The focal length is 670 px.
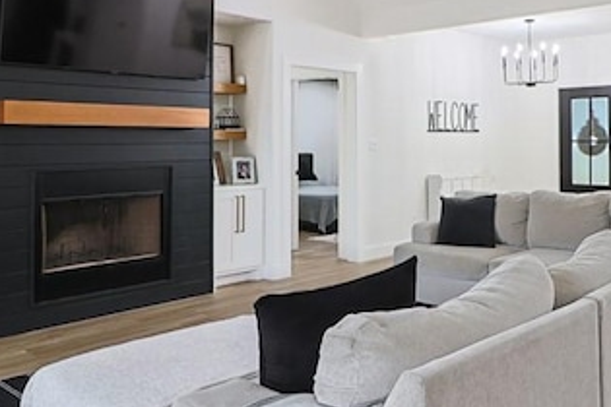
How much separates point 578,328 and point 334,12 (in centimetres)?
553

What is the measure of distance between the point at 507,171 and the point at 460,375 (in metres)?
8.30

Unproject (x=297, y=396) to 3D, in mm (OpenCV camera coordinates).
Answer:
(-9, 464, 1720)

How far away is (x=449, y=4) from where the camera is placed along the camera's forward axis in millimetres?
6318

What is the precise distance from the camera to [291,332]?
1.76 m

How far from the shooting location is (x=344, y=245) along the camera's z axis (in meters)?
7.38

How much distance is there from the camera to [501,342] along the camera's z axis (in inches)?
62.2

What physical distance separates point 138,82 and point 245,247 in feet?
5.80

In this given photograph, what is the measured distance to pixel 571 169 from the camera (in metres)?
8.71

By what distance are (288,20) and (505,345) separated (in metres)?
5.33

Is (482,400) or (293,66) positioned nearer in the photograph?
(482,400)

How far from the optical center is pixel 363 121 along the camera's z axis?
716 cm

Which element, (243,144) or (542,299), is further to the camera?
(243,144)

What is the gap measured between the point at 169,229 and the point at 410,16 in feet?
10.2

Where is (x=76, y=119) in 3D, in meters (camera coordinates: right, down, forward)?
(-1.58, -0.61, 5.10)

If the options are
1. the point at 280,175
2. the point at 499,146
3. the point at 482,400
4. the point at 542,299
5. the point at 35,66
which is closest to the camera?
the point at 482,400

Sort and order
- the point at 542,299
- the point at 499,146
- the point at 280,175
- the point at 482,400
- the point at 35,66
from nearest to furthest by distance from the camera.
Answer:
1. the point at 482,400
2. the point at 542,299
3. the point at 35,66
4. the point at 280,175
5. the point at 499,146

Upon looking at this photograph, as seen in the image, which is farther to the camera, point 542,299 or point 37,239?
point 37,239

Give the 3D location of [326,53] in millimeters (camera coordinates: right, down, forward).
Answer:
(221, -1521, 6776)

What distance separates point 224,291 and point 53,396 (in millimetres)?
3647

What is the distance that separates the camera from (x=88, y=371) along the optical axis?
2450mm

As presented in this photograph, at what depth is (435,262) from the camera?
4.76m

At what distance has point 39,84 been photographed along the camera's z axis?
5.00 meters
